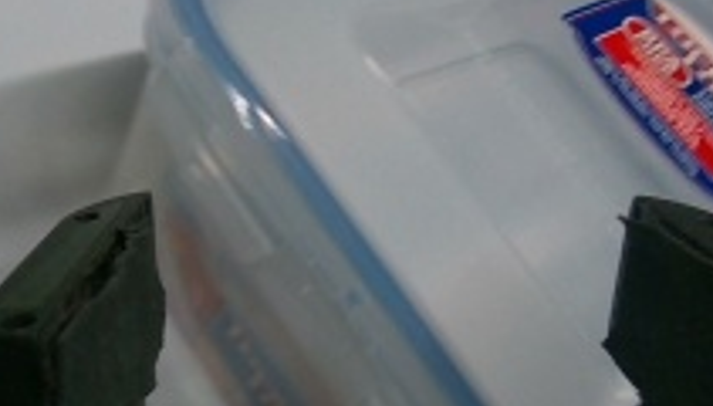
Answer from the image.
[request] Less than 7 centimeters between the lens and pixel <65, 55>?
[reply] no
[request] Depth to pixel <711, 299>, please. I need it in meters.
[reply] roughly 0.084 meters
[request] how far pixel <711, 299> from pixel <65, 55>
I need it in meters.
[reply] roughly 0.144 meters
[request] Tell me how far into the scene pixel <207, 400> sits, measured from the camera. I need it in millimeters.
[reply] roughly 141 millimeters
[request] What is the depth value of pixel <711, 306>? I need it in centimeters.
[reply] roughly 8.4 centimeters
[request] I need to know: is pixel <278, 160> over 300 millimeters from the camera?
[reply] no
